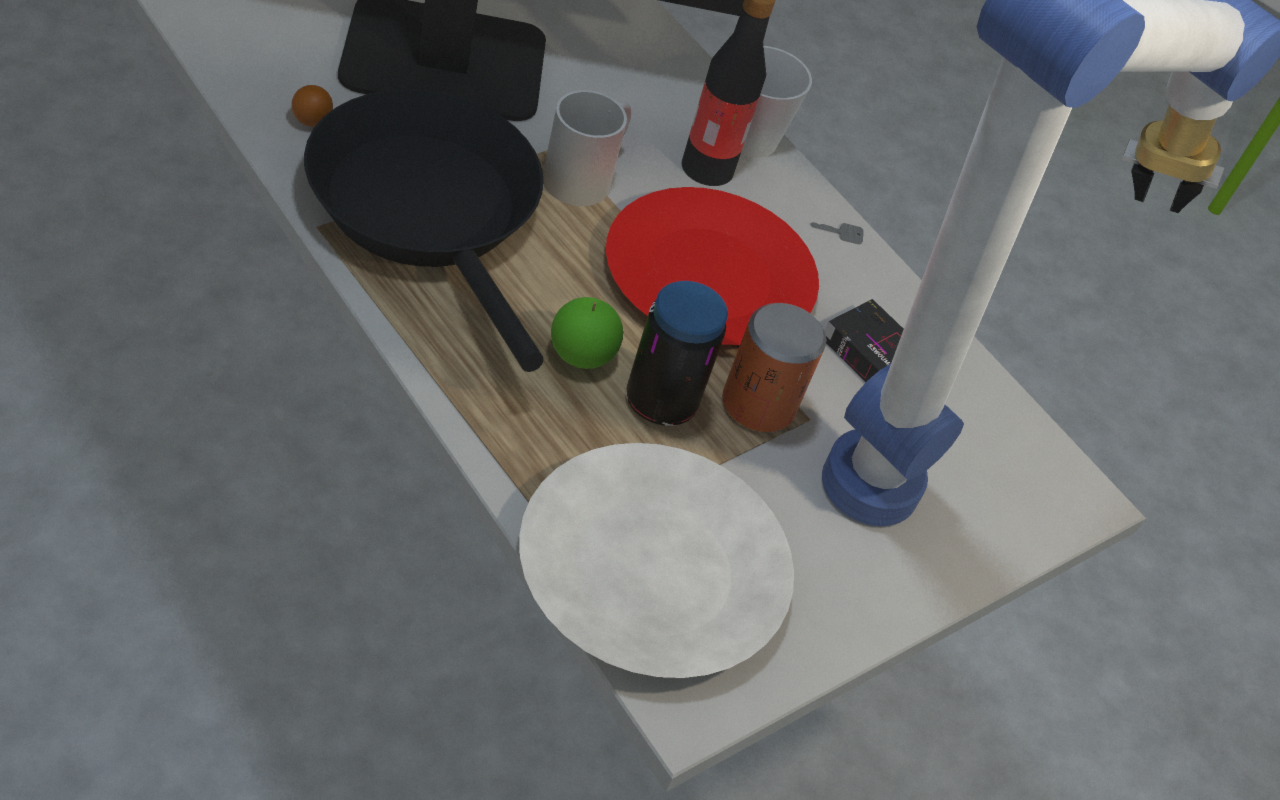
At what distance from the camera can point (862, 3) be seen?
3.37 meters

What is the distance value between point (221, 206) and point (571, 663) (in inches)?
39.78

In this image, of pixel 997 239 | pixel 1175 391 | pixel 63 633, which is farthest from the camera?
pixel 1175 391

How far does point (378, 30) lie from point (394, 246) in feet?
1.24

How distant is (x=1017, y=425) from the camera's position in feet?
5.15

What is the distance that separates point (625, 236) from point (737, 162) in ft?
0.60

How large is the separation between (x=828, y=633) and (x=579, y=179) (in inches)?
21.66

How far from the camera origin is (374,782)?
6.583 feet

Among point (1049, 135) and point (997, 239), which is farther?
point (997, 239)

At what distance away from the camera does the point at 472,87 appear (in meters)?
1.72

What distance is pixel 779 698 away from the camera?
51.53 inches

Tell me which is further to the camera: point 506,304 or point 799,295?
point 799,295

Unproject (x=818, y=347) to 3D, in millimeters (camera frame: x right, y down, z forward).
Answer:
(163, -48, 1424)

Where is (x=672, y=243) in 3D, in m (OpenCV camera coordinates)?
(0.034, -0.164, 1.629)

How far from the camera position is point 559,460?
1421 millimetres

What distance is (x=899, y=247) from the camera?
2881 millimetres

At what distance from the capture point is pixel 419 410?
143.0cm
